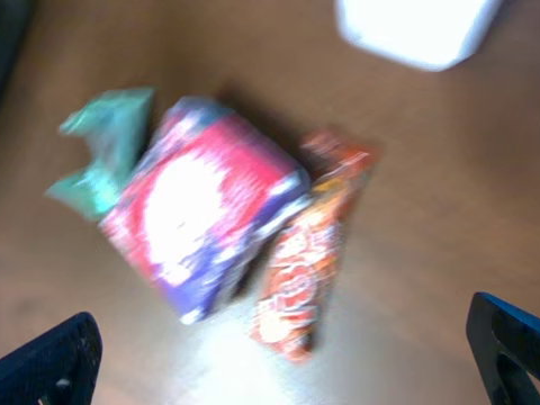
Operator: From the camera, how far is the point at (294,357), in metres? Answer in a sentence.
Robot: The estimated depth of the point at (294,357) from the camera is 0.283 m.
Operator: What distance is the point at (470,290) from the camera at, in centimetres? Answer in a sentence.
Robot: The estimated depth of the point at (470,290) from the camera is 26.0 cm.
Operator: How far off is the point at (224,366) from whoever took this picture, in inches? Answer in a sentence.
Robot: From the viewpoint of this photo, the point at (224,366) is 12.6 in away.
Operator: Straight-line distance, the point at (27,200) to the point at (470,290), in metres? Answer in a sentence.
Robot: Measured in 3D, the distance from the point at (27,200) to the point at (470,290) is 0.448 m.
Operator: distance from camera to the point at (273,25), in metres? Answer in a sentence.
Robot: From the viewpoint of this photo, the point at (273,25) is 0.320 m away.
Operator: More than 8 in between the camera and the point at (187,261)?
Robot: Yes.
